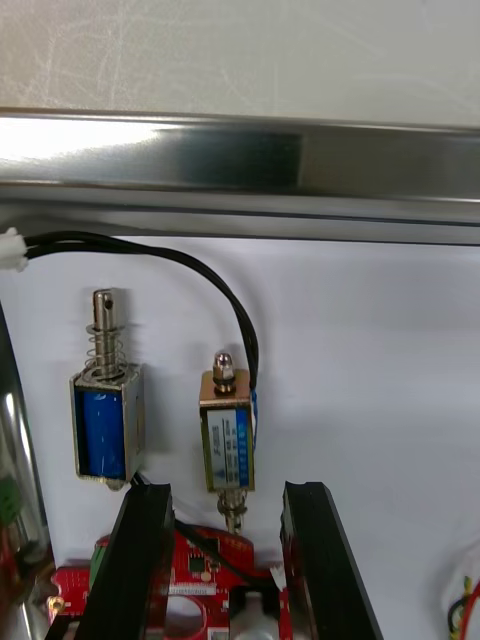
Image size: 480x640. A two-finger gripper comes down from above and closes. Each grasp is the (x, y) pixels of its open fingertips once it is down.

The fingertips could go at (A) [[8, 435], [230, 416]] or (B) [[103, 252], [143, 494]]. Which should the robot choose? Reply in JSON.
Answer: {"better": "B", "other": "blocked"}

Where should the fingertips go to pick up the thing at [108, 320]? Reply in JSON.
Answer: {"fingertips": [[50, 402], [173, 391]]}

